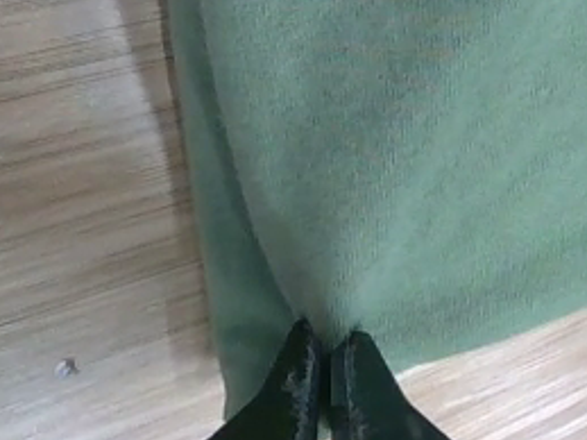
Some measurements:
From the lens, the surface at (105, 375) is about 15.0 cm away.
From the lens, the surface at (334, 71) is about 13.5 cm away.
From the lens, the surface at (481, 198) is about 15.7 cm away.
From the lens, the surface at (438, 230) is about 15.4 cm away.
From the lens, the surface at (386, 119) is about 14.0 cm away.
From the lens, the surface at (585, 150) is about 16.5 cm away.
